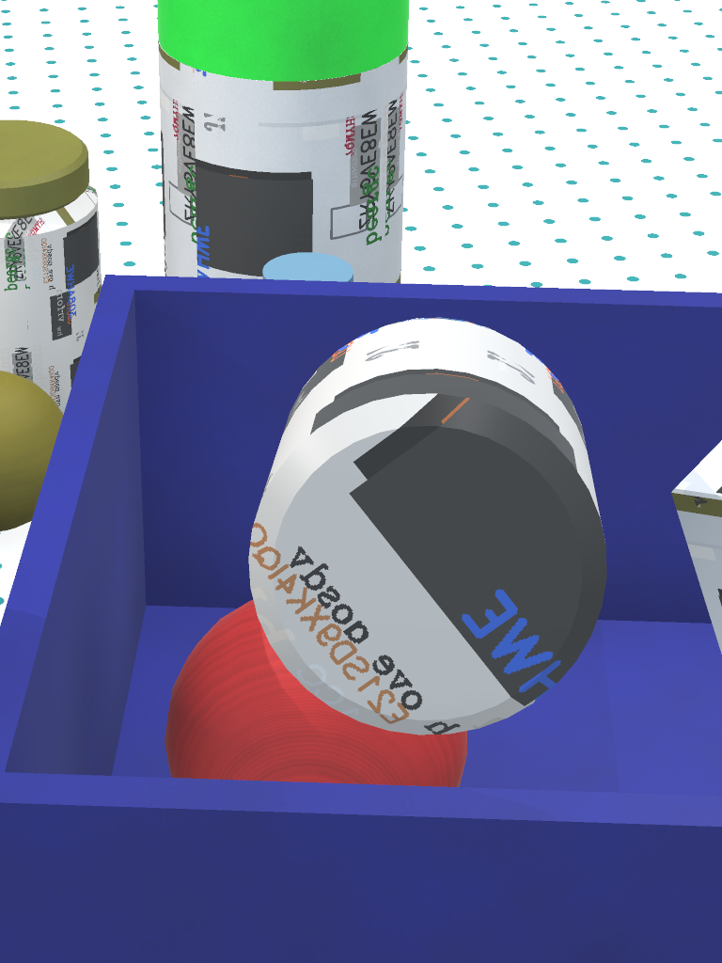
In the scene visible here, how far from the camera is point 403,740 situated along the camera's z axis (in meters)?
0.579

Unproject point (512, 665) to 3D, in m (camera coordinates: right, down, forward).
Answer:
(0.035, 0.042, 0.508)

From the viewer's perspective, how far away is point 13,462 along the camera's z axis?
0.752 metres

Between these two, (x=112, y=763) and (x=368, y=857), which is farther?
(x=112, y=763)

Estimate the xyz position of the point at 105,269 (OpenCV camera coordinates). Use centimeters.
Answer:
(-11.3, -9.3, 97.4)

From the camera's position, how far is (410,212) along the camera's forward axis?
3.393ft

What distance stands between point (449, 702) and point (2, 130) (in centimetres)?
40.2

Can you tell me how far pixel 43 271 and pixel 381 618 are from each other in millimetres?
344

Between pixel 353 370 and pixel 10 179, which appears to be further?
pixel 10 179

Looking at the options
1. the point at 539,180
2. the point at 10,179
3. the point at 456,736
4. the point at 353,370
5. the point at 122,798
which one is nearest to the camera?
the point at 122,798

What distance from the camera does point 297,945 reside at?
19.08 inches

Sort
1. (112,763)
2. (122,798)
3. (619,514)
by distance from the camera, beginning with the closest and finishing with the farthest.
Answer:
(122,798) → (112,763) → (619,514)

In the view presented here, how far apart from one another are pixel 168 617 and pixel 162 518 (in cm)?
3.5

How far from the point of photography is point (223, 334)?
0.689 m

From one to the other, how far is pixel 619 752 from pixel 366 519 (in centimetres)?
20.6

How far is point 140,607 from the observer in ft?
2.379

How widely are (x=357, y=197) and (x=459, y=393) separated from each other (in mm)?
284

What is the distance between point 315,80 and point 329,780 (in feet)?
0.891

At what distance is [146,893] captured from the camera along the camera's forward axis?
0.478m

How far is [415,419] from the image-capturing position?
495 mm

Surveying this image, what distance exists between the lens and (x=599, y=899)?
1.560ft

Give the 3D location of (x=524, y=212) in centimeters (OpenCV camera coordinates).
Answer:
(7.7, -12.6, 103.7)
